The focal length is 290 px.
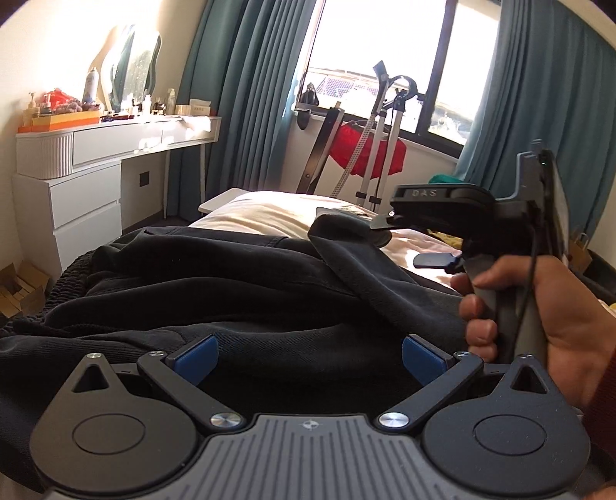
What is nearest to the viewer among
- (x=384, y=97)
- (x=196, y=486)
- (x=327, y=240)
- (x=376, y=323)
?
(x=196, y=486)

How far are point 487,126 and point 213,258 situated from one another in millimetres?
1699

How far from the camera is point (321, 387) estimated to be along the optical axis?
8.22 inches

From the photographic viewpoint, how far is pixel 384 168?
1074 mm

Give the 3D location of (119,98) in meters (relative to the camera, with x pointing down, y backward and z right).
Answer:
(-0.851, -1.006, -0.966)

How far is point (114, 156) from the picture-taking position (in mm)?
845

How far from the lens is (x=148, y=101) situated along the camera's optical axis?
1.14 meters

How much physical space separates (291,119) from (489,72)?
49.92 inches

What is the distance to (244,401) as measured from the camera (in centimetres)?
18.4

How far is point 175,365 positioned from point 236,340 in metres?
0.10

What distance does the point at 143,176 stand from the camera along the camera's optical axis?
1515 mm

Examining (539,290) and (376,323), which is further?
(376,323)

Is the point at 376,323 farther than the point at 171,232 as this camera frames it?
No

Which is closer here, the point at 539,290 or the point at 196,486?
the point at 196,486

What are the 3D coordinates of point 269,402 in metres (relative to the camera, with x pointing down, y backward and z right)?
(0.097, -0.190, -0.031)

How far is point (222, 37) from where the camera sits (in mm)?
1314

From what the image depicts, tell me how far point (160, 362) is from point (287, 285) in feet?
0.60

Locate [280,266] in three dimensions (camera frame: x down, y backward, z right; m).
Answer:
(-0.002, -0.272, -0.030)

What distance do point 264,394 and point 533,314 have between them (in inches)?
7.87

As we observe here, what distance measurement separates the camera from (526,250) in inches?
6.74

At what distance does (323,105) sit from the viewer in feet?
5.66

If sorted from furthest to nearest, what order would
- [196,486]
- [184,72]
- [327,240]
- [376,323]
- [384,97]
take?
1. [184,72]
2. [384,97]
3. [327,240]
4. [376,323]
5. [196,486]

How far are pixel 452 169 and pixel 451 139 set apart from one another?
234 mm
